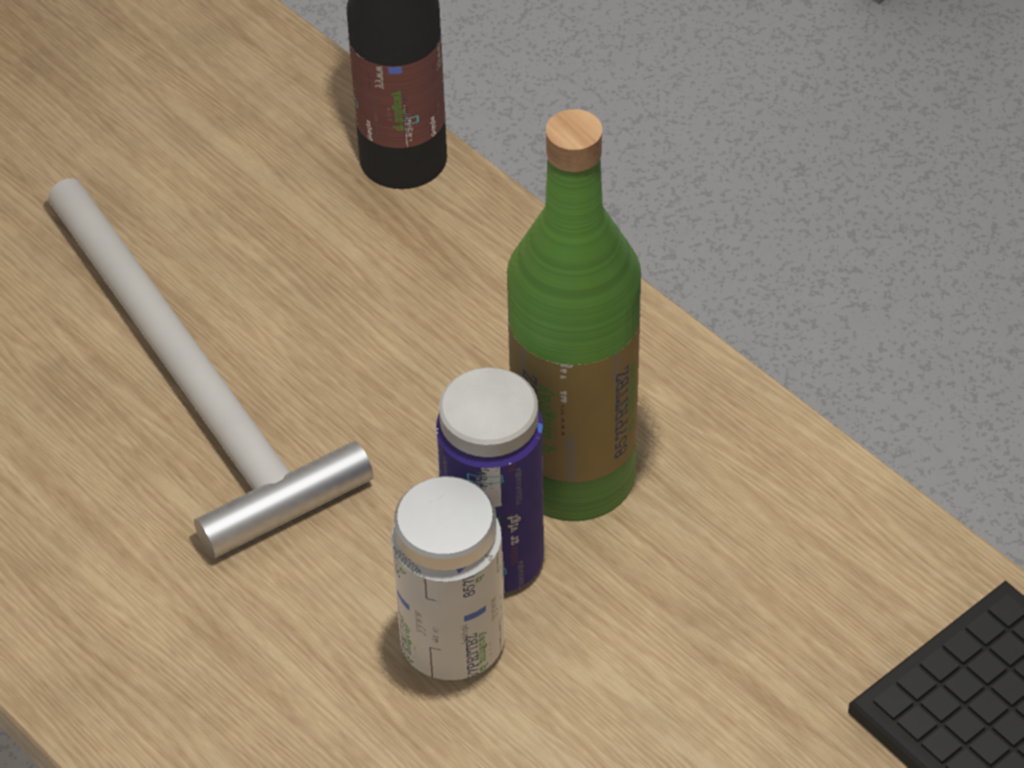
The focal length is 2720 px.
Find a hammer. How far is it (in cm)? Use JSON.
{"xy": [209, 394], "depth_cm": 169.3}
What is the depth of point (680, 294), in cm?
270.7
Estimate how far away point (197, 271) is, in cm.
179.1
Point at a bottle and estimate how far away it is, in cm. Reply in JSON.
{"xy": [578, 328], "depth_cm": 151.6}
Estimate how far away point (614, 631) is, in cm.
160.6
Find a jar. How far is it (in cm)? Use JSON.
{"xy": [448, 578], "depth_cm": 150.2}
